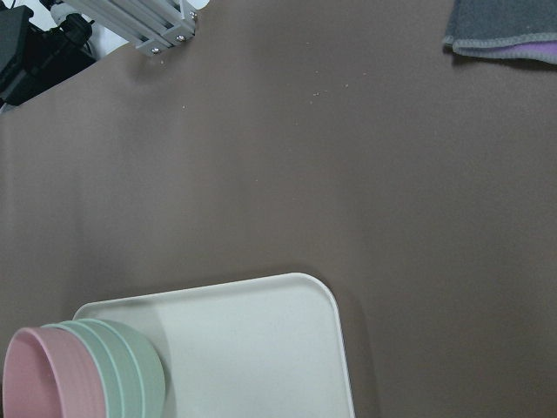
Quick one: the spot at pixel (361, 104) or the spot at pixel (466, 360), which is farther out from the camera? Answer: spot at pixel (361, 104)
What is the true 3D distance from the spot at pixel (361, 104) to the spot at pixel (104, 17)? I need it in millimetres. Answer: 251
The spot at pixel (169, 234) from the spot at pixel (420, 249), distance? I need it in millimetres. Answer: 243
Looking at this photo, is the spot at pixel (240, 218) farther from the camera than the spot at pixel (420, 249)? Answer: Yes
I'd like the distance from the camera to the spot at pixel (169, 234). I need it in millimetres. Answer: 409
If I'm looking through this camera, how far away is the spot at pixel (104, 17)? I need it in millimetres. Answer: 372
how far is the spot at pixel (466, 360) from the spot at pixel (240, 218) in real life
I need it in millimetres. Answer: 214
